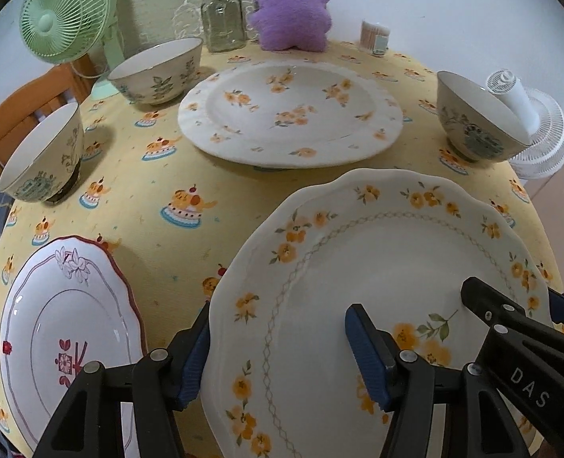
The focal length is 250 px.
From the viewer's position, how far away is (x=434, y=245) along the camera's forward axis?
0.443ft

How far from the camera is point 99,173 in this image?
0.200 metres

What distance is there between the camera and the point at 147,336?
12.4 cm

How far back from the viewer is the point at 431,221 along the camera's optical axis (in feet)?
0.455

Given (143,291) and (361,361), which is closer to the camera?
(361,361)

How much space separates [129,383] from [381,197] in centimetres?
15.5

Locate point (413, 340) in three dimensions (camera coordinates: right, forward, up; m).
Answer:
(0.074, 0.112, -0.061)

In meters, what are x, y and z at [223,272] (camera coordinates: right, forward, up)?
(-0.036, 0.146, -0.027)

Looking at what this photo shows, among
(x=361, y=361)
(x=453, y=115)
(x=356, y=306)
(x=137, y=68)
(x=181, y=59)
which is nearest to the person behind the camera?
(x=361, y=361)

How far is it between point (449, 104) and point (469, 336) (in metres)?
0.199

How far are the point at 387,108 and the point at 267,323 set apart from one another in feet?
0.670

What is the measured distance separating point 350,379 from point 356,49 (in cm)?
51.7

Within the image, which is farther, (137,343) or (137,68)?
(137,68)

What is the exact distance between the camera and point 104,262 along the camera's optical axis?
0.114 metres

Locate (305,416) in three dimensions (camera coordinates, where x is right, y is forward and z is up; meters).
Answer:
(0.011, 0.090, -0.088)

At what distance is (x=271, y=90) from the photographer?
24.6 cm

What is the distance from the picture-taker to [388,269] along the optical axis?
13.2 centimetres

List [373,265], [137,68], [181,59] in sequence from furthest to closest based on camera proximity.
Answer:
[137,68]
[181,59]
[373,265]

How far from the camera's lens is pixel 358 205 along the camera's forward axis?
0.451 feet

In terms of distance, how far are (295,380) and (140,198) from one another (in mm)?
176

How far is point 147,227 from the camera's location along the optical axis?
164mm

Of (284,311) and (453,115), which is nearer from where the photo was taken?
(284,311)
